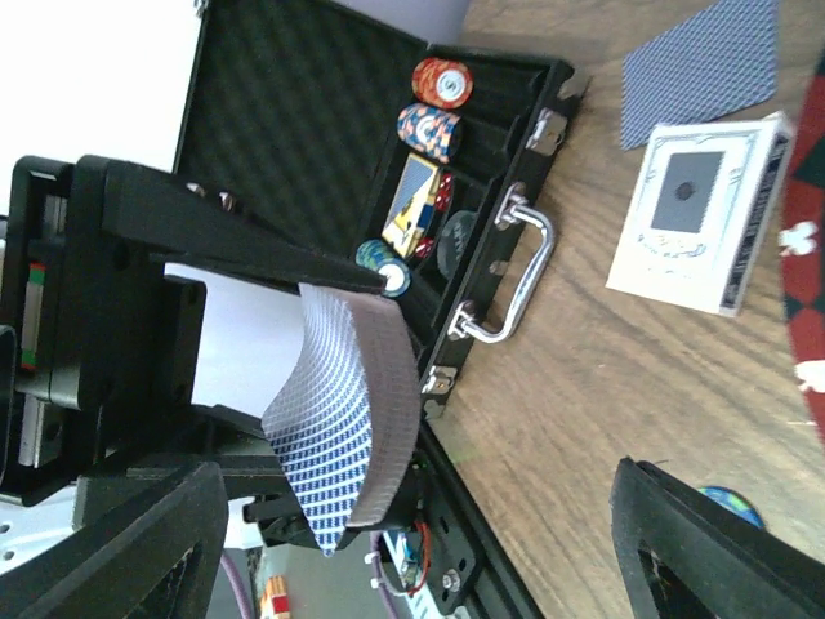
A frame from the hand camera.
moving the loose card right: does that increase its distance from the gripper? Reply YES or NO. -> YES.
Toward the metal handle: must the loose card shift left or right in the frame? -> Left.
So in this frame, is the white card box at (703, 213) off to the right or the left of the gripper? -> Right.
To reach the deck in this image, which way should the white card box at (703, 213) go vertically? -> Down.
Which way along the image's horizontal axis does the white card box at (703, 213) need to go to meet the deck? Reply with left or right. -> Left.
